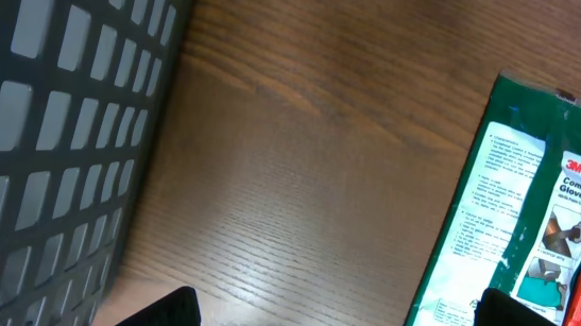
Question: Robot self-check: advance 3.2 inches in gripper direction; still short of the green pack at pixel (550,152)?
Answer: yep

Question: How far must the jaws travel forward to reach the level of the grey basket at pixel (85,47)? Answer in a sentence.
Answer: The grey basket at pixel (85,47) is 3.6 inches ahead.

Question: In the wrist camera image, what side-to-side and up-down translation aligns the tool tip with the grey basket at pixel (85,47)? Answer in a sentence.
Answer: Move 4.3 inches left and 2.4 inches up.

Question: So is the green pack at pixel (550,152) left of the fingers, or right of them? Tell me briefly.
Answer: Should be right.

